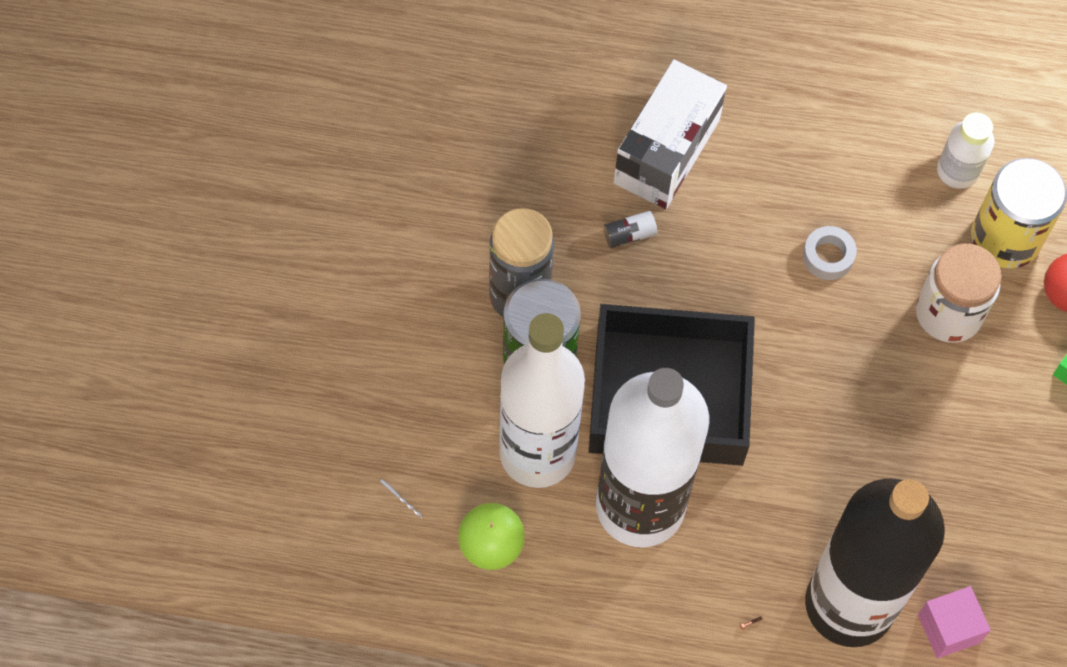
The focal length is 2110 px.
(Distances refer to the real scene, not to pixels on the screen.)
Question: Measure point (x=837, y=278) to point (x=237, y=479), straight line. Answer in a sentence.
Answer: Measured in 3D, the distance from point (x=837, y=278) to point (x=237, y=479) is 0.64 meters.

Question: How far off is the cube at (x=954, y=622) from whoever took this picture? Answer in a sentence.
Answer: In this image, the depth of the cube at (x=954, y=622) is roughly 1.98 meters.

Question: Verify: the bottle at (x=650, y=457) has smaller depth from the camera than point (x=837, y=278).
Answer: Yes.

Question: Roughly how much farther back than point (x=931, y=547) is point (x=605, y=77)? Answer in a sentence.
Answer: Depth-wise, point (x=605, y=77) exceeds point (x=931, y=547) by 0.46 meters.

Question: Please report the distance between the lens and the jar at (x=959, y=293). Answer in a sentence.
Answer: Relative to the camera, the jar at (x=959, y=293) sits at a depth of 2.06 meters.

